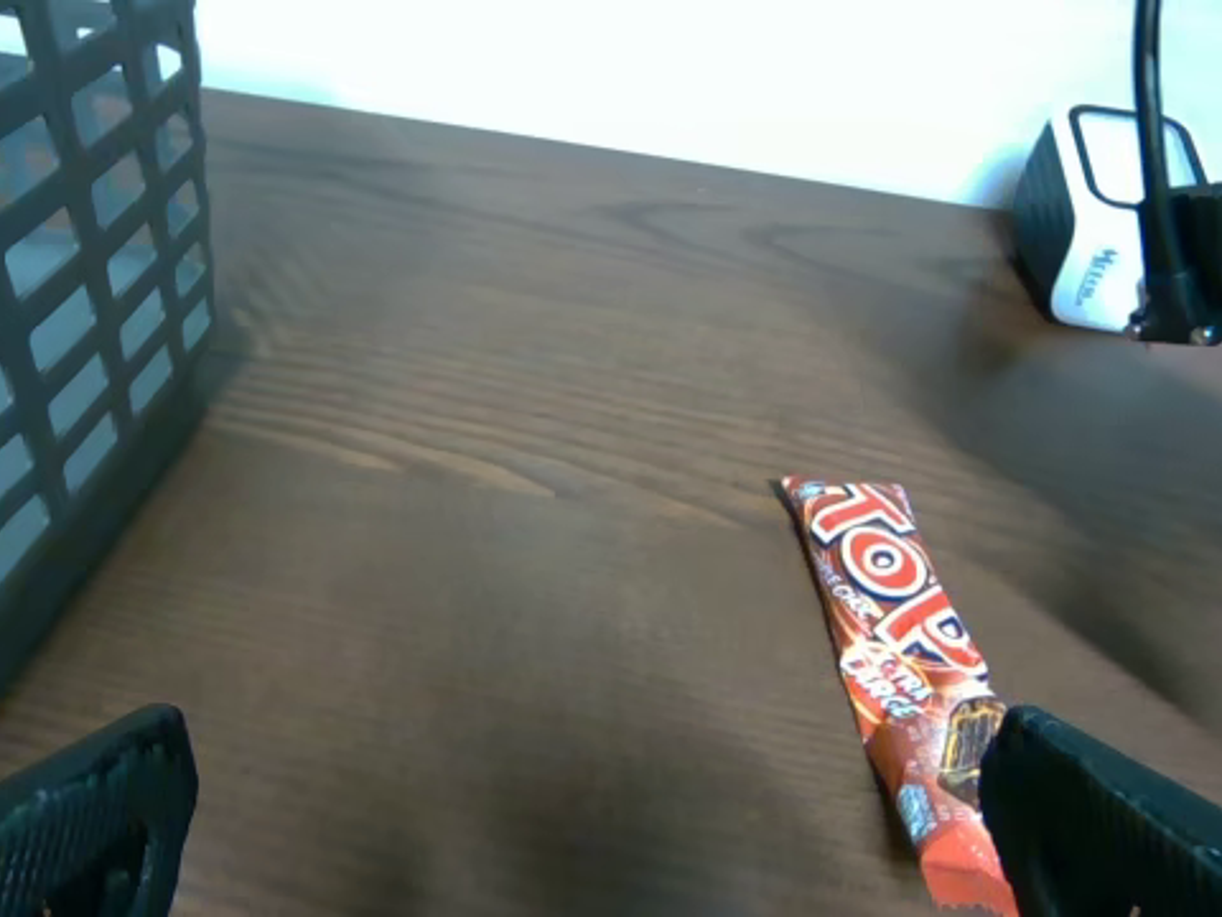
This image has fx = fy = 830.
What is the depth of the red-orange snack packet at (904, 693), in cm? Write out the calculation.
Physical size ≈ 4.1 cm
Opposite edges: (855, 710), (983, 667)
Size in pixels = √((983 − 855)² + (710 − 667)²) = 135 px
Depth = focal length × physical size ÷ size in pixels = 830 × 4.1 ÷ 135 = 25.2 cm
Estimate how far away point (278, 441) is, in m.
0.328
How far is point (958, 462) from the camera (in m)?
0.367
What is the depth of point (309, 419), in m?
0.339
